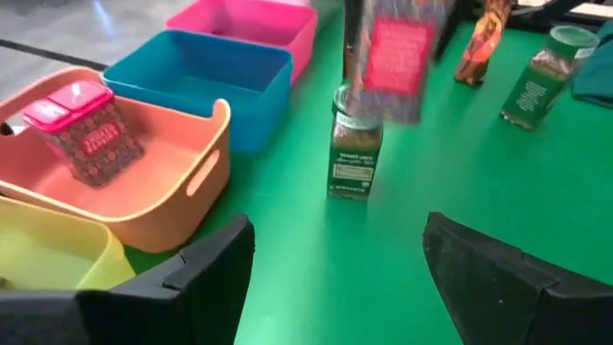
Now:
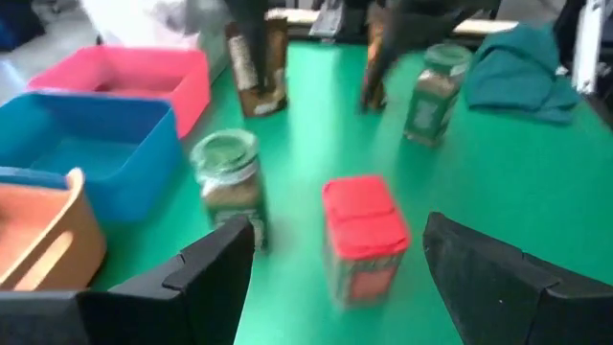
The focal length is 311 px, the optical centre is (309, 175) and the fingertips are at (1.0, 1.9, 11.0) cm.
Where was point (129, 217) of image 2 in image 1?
[250, 150]
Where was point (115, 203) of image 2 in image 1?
[240, 136]
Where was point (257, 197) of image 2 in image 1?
[376, 146]
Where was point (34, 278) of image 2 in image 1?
[193, 187]
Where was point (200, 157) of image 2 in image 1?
[340, 101]
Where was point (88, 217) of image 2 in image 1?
[226, 143]
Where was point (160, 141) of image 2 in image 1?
[279, 87]
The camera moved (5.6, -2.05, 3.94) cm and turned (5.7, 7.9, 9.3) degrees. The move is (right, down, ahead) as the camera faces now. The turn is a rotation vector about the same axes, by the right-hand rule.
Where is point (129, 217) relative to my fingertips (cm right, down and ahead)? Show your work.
In image 1: (250, 150)
Lens distortion: small
Without the rotation = (250, 150) rotated by (-5.7, -7.9, -9.3) degrees = (203, 194)
Shift in x = 203 - 129 = 74 px
Pixels from centre = 203 - 309 = -106 px
Depth = (focal length * move right - pixels from centre * move ahead) / shift = (311 * 5.6 - (-106) * 3.94) / 74 = (1741.6 - (-417.64)) / 74 = 2159.24 / 74 = 29.2 cm
Right of the camera = (x - centre x) * depth / focal length = (129 - 309) * 29.2 / 311 = -16.9 cm
Down from the camera = (y - centre y) * depth / focal length = (217 - 175) * 29.2 / 311 = 3.9 cm
Offset = (right, down, depth) - fingertips = (-16.9, 3.9, 29.2) - (1.0, 1.9, 11.0) = (-17.9, 2.0, 18.2) cm
Between the fingers? no
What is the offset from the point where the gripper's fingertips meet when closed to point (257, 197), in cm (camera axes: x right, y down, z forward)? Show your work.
In image 1: (376, 146)
Lens distortion: small
Without the rotation = (376, 146) rotated by (-5.7, -7.9, -9.3) degrees = (329, 170)
Shift in x = 329 - 257 = 72 px
Pixels from centre = 329 - 309 = 20 px
Depth = (focal length * move right - pixels from centre * move ahead) / shift = (311 * 5.6 - 20 * 3.94) / 72 = (1741.6 - 78.8) / 72 = 1662.8 / 72 = 23.1 cm
Right of the camera = (x - centre x) * depth / focal length = (257 - 309) * 23.1 / 311 = -3.9 cm
Down from the camera = (y - centre y) * depth / focal length = (197 - 175) * 23.1 / 311 = 1.6 cm
Offset = (right, down, depth) - fingertips = (-3.9, 1.6, 23.1) - (1.0, 1.9, 11.0) = (-4.9, -0.3, 12.1) cm
Between the fingers? no
